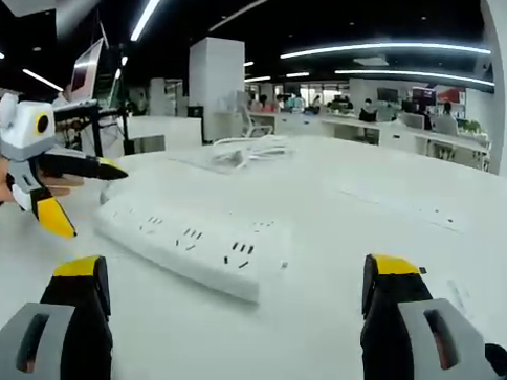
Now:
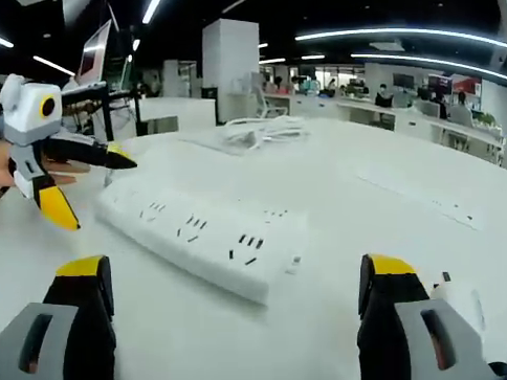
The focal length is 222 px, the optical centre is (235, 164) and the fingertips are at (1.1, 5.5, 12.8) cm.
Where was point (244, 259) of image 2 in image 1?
[238, 263]
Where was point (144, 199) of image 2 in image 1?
[141, 214]
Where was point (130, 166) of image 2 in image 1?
[122, 177]
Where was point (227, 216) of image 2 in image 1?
[220, 227]
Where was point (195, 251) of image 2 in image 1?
[192, 258]
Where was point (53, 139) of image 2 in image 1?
[48, 155]
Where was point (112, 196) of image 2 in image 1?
[111, 211]
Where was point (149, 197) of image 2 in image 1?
[145, 212]
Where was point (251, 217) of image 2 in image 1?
[242, 227]
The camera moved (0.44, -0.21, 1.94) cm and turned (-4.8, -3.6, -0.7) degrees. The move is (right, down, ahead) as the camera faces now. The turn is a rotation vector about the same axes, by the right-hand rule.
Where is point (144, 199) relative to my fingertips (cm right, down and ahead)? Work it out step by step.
In image 1: (141, 214)
Lens distortion: too large to triangulate
Depth: about 19.3 cm
Right of the camera: about -8.6 cm
Down from the camera: about 3.3 cm
From the fingertips = (right, down, depth) - fingertips = (-8.6, 3.3, 19.3) - (1.1, 5.5, 12.8) = (-9.7, -2.2, 6.5) cm
If I closed now, would that point be between the fingertips? no
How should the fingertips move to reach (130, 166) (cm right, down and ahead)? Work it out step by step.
In image 1: (122, 177)
Lens distortion: too large to triangulate
Depth: about 27.5 cm
Right of the camera: about -14.2 cm
Down from the camera: about 0.3 cm
From the fingertips = (right, down, depth) - fingertips = (-14.2, 0.3, 27.5) - (1.1, 5.5, 12.8) = (-15.3, -5.2, 14.7) cm
If I closed now, would that point be between the fingertips? no
